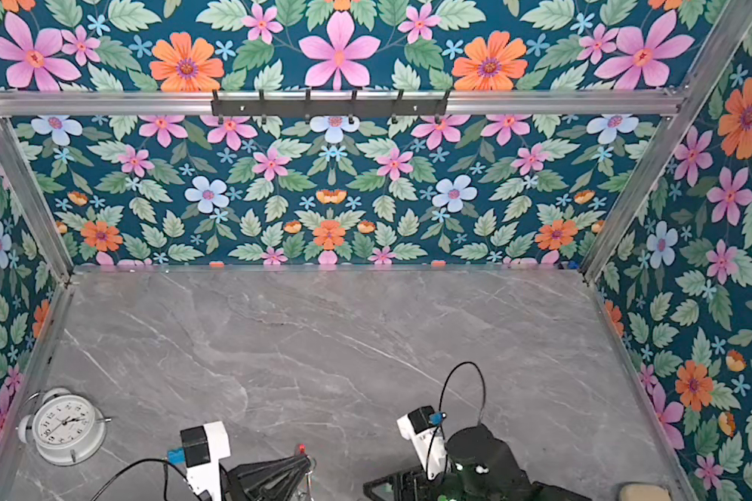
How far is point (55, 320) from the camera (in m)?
1.203
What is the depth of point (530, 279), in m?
1.223
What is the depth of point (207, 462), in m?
0.563
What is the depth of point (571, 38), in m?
0.880
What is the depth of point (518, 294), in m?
1.193
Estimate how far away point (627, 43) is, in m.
0.889
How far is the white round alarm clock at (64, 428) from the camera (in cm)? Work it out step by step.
True size ≈ 13.8 cm
Endpoints: (25, 414), (104, 441)
Size in pixels = √((104 − 25)² + (441 − 414)²) = 83 px
Focal length ≈ 550 px
Distance from the camera = focal length × true size ÷ size in pixels = 550 × 13.8 ÷ 83 = 91.4 cm
